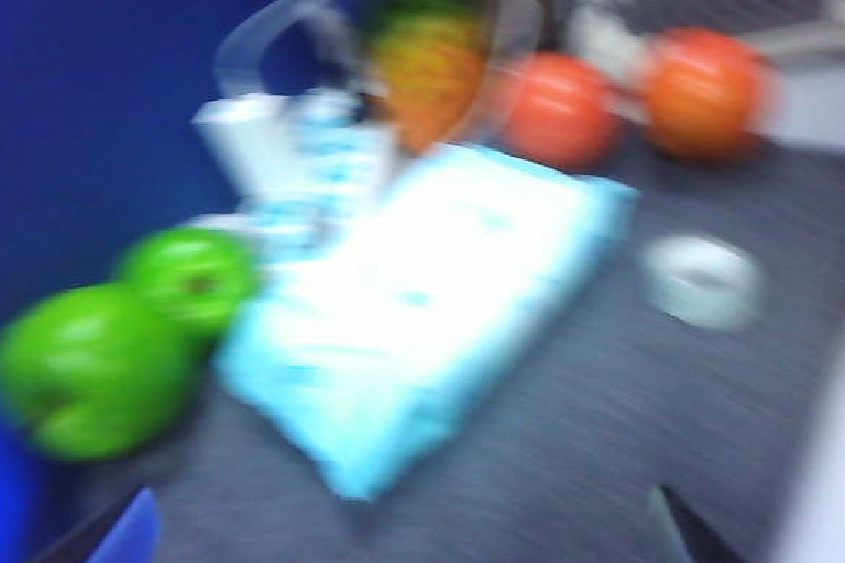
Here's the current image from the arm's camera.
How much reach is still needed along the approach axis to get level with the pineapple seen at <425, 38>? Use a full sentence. In the pointing direction, the distance still to close between the jaws and the pineapple seen at <425, 38> is 41.6 centimetres.
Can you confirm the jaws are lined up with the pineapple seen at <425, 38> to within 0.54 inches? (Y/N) N
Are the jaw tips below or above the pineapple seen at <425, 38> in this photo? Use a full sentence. The jaw tips appear below the pineapple seen at <425, 38> in the photo.
